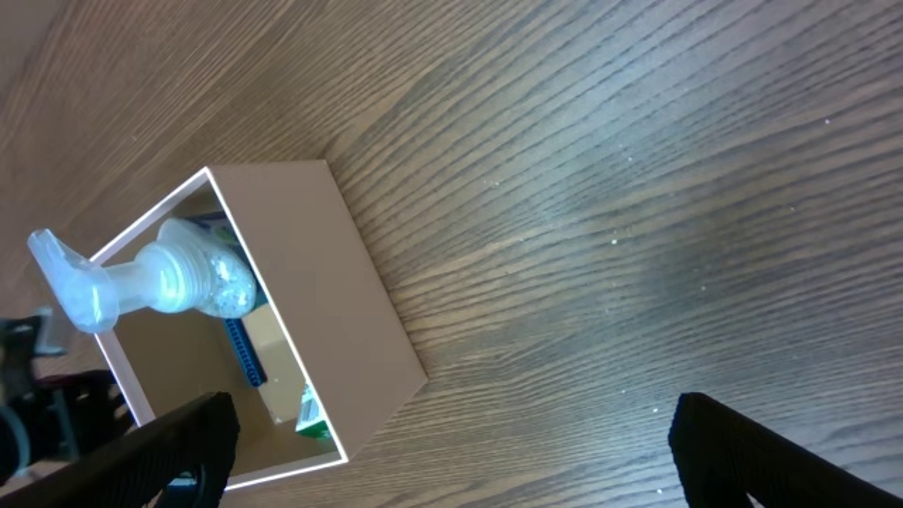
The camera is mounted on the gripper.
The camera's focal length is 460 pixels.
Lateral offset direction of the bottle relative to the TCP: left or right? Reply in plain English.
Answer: From what I can see, left.
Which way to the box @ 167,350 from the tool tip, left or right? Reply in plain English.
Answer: Should be left.
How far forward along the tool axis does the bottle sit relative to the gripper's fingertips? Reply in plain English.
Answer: Approx. 15.4 centimeters.
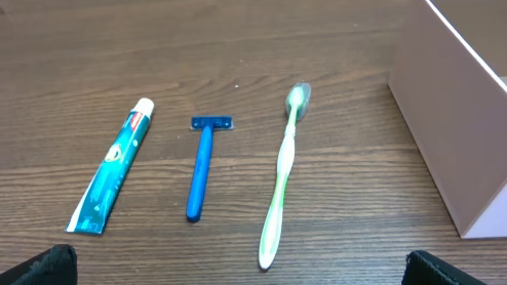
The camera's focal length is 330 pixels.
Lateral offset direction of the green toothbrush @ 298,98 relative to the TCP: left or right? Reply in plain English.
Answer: From what I can see, right.
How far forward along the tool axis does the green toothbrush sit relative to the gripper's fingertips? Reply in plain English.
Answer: Approx. 24.0 centimeters.
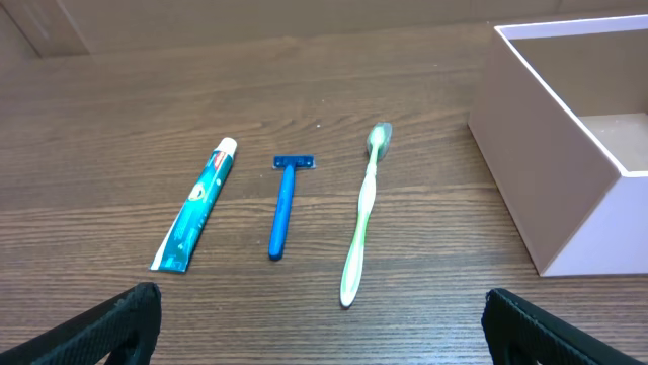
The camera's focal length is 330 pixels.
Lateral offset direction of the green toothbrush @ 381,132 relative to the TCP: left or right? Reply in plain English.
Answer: From what I can see, right.
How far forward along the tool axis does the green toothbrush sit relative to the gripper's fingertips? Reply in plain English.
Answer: Approx. 24.7 centimeters.
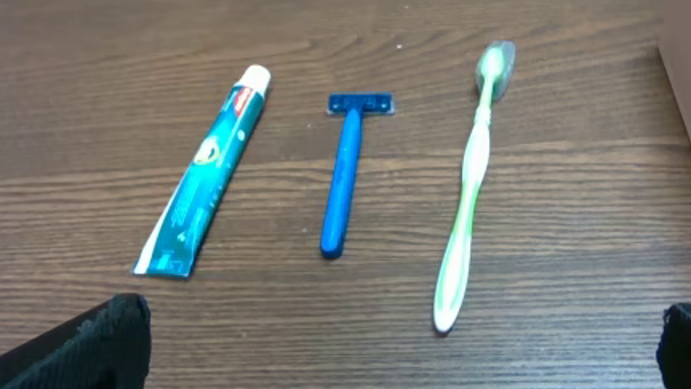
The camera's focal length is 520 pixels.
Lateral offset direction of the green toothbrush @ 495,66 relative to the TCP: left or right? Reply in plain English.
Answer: From what I can see, right.
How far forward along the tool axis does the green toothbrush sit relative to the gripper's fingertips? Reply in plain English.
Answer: Approx. 24.0 centimeters.
